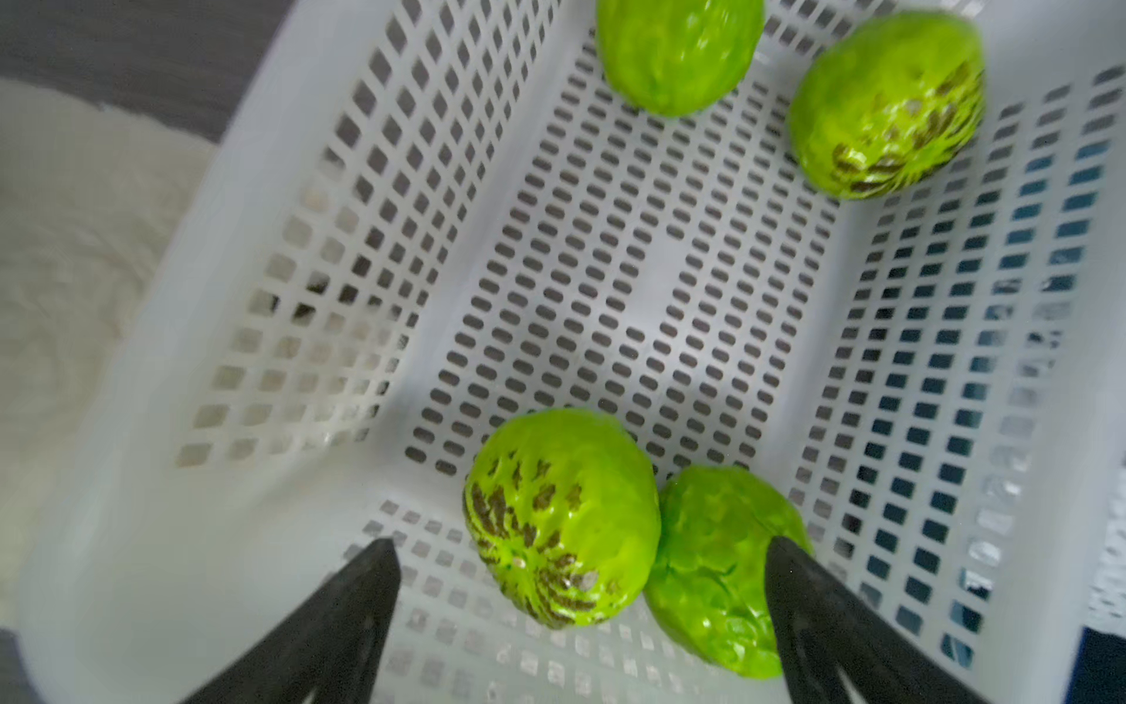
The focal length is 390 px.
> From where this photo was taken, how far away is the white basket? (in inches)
7.5 inches
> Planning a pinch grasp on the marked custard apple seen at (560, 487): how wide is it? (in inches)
2.7 inches
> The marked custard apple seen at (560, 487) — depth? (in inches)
5.1 inches
